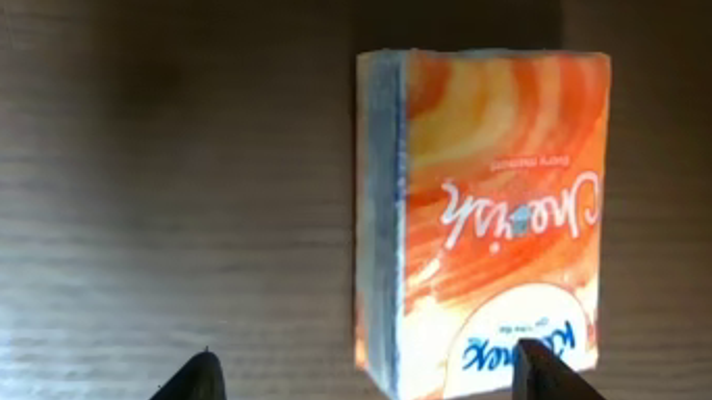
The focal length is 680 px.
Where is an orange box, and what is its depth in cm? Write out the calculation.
Pixel: (486, 223)
Endpoints: (477, 391), (483, 50)
Apparent span = √((483 - 477)² + (391 - 50)²) = 341 px
True span ≈ 7.1 cm
Depth = focal length · true span / apparent span = 680 · 7.1 / 341 = 14.2 cm
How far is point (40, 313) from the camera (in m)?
0.14
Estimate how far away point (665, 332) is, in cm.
19.7
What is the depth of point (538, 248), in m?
0.14
